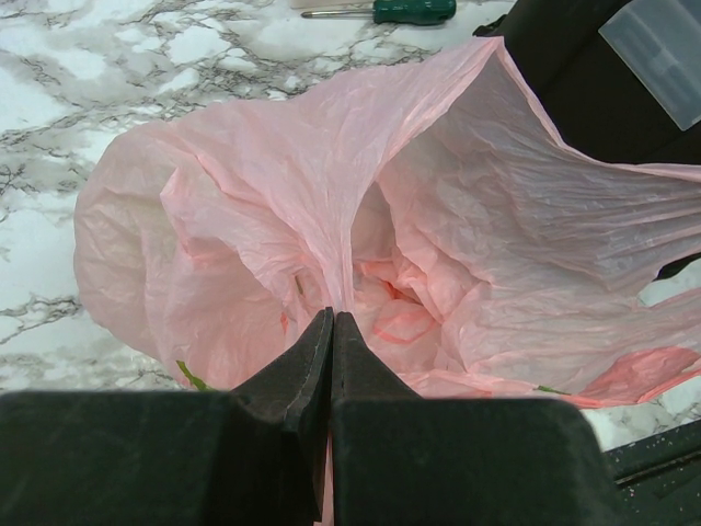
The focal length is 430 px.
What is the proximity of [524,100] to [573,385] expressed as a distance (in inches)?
7.04

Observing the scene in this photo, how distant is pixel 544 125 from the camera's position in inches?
9.35

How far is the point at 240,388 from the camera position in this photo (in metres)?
0.082

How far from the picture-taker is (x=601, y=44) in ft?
0.755

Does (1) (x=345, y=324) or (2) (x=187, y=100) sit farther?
(2) (x=187, y=100)

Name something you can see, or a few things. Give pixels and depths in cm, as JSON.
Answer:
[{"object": "plastic bag", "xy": [460, 186], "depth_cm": 30.6}]

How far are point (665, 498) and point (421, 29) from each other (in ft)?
1.644

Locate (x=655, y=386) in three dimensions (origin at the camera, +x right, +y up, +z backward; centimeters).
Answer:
(17.0, -6.6, -23.8)

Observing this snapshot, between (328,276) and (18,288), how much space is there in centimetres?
30.0

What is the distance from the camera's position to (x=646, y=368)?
0.246 metres

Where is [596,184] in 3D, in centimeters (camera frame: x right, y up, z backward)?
(14.2, 4.9, -24.8)

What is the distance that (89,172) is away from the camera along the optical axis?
1.189 ft

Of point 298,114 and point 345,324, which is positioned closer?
point 345,324

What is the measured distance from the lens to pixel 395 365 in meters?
0.341

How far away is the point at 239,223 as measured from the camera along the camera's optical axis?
193 mm

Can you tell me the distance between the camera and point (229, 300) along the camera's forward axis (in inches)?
8.79

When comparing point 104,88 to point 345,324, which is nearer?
point 345,324

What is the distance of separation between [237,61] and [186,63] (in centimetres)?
4.7
